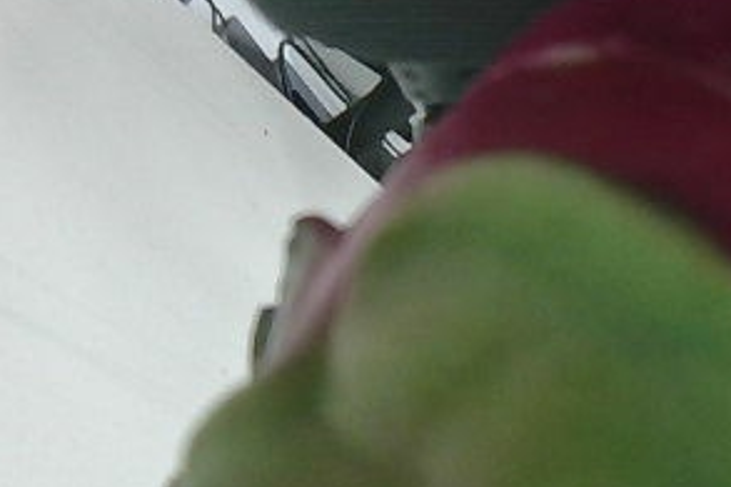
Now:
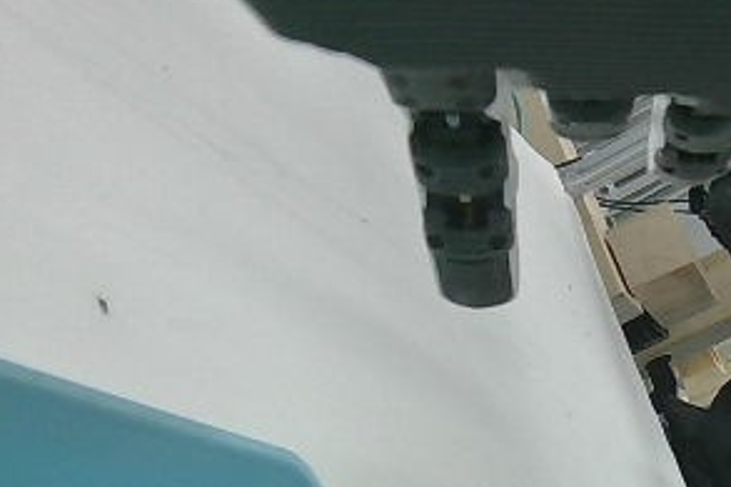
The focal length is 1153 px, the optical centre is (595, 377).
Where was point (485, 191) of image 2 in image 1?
moved
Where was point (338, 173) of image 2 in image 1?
hidden
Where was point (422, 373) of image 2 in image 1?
out of view
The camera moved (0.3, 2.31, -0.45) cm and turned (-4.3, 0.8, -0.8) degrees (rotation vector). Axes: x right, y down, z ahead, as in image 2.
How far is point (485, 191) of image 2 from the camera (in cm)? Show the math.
In image 1: it moved, so can't triangulate
Estimated depth ≈ 19.1 cm
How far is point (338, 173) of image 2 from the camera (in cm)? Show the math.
In image 1: hidden, so can't triangulate
Estimated depth ≈ 65.5 cm
